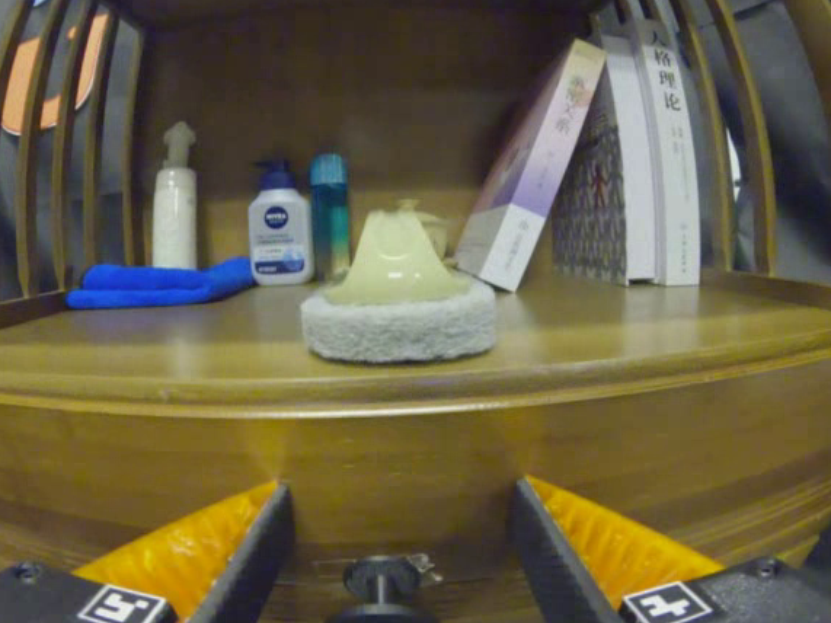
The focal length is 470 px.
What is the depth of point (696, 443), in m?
0.14
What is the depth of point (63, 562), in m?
0.14
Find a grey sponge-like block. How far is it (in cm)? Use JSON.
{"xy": [424, 331], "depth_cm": 15.6}
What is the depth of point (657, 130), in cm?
30.1
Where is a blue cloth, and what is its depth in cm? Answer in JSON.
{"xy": [120, 287], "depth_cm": 32.6}
